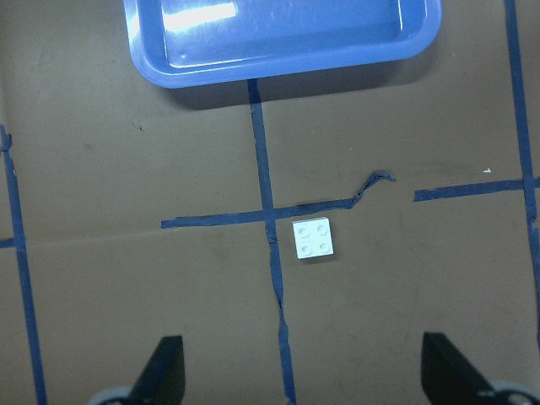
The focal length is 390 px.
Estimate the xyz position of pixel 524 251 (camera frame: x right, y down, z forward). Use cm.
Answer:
(23.0, 4.8, 35.8)

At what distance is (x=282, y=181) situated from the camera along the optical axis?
0.36m

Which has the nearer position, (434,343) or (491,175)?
(434,343)

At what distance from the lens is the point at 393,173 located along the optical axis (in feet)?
1.18

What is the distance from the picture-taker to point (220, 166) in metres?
0.36

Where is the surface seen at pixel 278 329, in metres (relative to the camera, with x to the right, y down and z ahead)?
(0.003, 0.122, 0.367)

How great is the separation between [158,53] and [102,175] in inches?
4.91

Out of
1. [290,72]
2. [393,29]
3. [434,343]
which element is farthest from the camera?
[393,29]

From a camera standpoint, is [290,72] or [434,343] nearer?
[434,343]

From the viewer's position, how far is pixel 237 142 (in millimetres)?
364

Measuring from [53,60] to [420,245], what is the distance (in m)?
0.39

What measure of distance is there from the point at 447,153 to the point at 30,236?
400 mm

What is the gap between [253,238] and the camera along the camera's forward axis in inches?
14.38

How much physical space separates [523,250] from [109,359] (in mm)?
402

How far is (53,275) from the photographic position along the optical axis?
37.2 centimetres

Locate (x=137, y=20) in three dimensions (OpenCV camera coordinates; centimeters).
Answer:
(-11.8, -15.3, 33.3)

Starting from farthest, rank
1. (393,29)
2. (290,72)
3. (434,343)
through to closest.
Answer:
(393,29) > (290,72) > (434,343)

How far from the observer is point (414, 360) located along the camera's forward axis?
0.36 meters

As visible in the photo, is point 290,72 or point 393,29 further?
point 393,29

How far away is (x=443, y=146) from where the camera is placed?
1.174 ft

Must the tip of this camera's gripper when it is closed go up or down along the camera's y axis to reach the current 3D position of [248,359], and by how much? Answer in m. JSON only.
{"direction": "down", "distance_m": 0.090}

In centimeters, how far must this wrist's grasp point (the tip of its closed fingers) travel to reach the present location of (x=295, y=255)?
20.5

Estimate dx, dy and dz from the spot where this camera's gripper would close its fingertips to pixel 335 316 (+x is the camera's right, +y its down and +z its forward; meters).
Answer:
(0.046, 0.049, 0.205)

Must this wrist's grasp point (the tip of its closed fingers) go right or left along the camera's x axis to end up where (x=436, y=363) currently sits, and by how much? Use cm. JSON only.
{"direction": "right", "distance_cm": 4.4}

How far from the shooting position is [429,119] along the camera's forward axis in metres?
0.36

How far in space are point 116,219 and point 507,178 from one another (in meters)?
0.36
